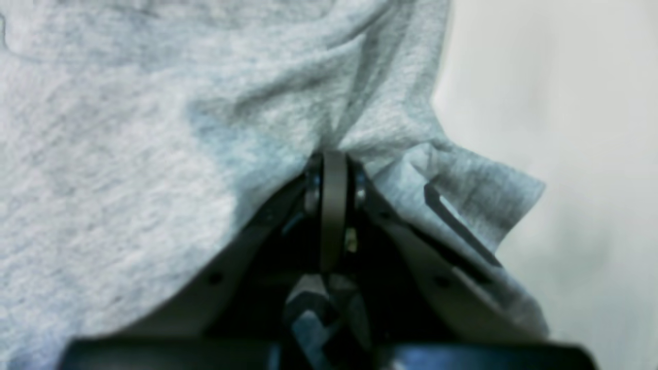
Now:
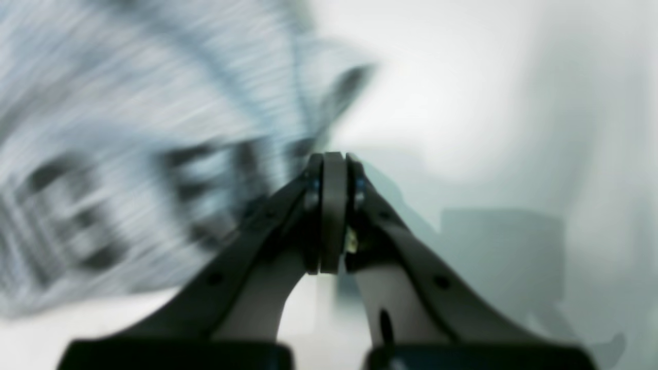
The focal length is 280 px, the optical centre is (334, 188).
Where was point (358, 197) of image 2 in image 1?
on the gripper
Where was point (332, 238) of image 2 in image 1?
on the gripper
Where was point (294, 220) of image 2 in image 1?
on the gripper
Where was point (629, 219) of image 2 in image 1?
out of view
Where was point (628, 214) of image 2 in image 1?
out of view
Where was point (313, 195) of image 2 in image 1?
on the gripper
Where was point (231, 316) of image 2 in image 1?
on the gripper
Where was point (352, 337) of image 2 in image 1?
out of view
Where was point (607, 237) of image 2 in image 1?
out of view
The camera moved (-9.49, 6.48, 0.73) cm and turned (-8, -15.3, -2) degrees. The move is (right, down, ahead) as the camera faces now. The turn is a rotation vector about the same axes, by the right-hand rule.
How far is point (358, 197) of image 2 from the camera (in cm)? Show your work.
In image 1: it moves with the camera, so can't triangulate
Estimated depth ~ 9.4 cm
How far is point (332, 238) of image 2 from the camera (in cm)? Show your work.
In image 1: it moves with the camera, so can't triangulate
Estimated depth ~ 9.8 cm
